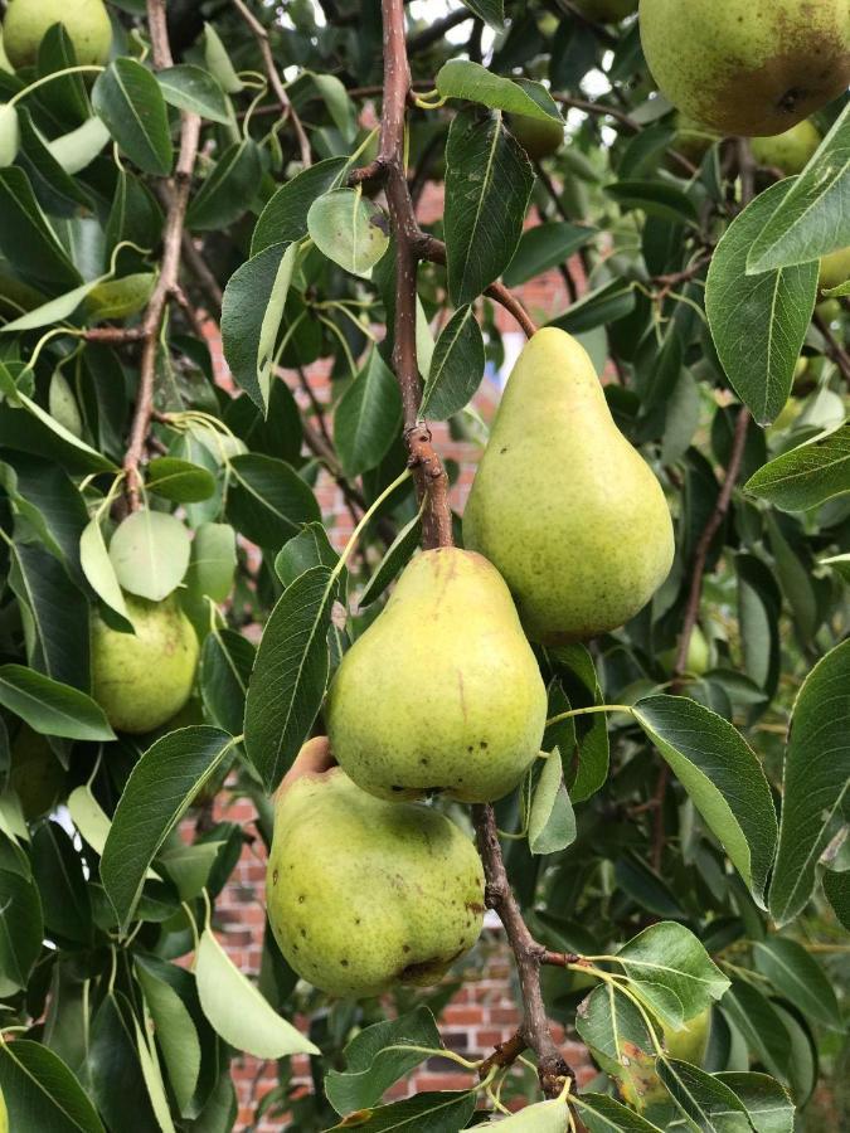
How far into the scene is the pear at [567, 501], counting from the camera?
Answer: The depth is 71.6 cm.
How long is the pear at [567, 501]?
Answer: It's 10.2 cm long.
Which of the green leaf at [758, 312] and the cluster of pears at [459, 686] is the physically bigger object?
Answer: the cluster of pears
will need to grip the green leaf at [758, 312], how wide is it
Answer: Looks like 3.3 cm.
